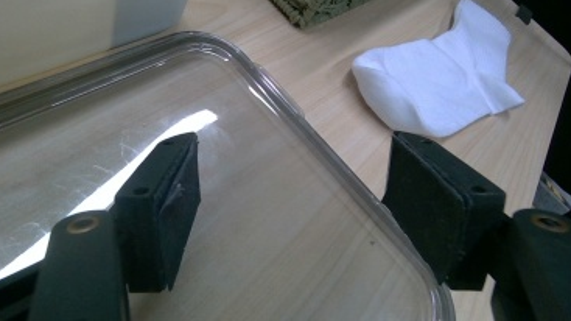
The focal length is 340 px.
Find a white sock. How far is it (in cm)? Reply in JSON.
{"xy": [436, 80], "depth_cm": 27.2}
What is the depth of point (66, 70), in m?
0.147
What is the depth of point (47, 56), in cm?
13.7
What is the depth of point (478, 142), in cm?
25.6
